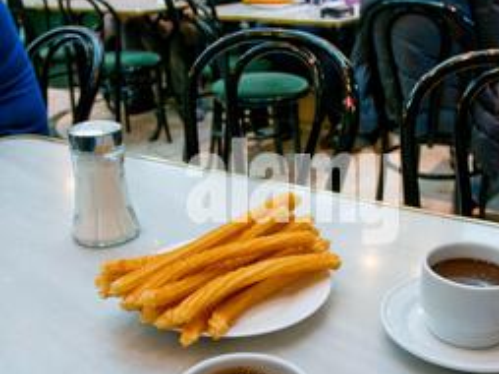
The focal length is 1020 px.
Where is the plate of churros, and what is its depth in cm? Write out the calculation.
Location: (230, 276)
Endpoints: (103, 296), (336, 256)
Span in pixels = √((336 − 103)² + (296 − 256)²) = 236 px
Actual span ≈ 19.9 cm
Distance from the camera = focal length × actual span / span in pixels = 1020 × 19.9 / 236 = 86.0 cm
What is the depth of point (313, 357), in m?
0.802
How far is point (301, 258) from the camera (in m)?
0.884
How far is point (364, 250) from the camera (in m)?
0.984
